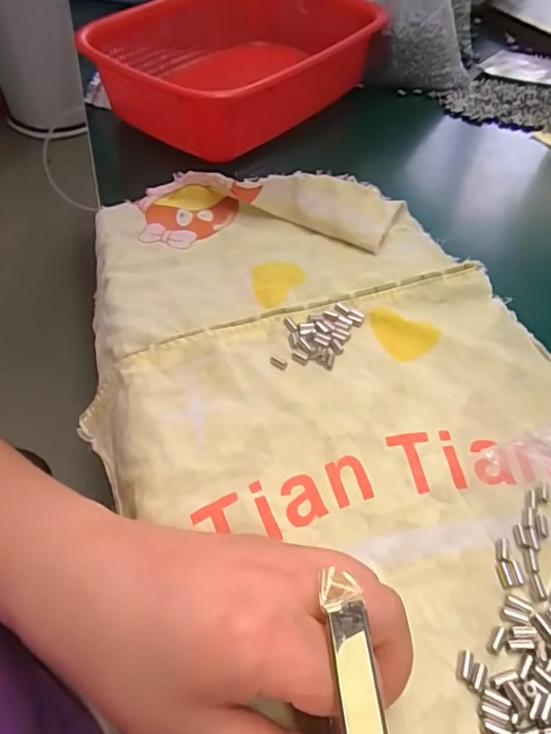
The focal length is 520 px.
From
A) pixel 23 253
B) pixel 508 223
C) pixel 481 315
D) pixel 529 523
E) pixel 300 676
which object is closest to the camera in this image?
pixel 300 676

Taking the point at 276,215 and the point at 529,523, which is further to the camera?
the point at 276,215

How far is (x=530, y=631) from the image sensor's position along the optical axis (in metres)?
0.215

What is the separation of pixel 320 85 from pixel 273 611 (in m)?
0.485

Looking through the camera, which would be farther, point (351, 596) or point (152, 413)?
point (152, 413)

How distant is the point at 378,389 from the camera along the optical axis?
0.300 m

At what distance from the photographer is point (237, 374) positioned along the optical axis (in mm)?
304

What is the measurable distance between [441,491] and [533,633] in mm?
69

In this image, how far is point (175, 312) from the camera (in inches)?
13.48

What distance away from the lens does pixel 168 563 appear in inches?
7.07

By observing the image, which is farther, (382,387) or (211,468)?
(382,387)

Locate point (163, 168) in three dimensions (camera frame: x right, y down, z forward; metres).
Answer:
(-0.109, -0.193, 0.497)

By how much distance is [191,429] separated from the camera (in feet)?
0.925

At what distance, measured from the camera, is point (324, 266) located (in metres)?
0.372

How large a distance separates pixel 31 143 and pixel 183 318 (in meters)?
2.514

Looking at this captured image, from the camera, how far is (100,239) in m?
0.405

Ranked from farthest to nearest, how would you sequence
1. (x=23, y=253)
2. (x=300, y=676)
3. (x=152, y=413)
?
(x=23, y=253)
(x=152, y=413)
(x=300, y=676)

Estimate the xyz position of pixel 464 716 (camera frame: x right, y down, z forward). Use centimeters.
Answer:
(7.1, 13.2, 19.9)

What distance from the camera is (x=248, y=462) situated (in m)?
0.269

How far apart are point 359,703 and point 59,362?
159.9cm

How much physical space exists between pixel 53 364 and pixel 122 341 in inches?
54.74

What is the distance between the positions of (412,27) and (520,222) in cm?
24.3

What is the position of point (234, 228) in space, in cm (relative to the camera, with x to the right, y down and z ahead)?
(-3.2, -11.0, 40.5)
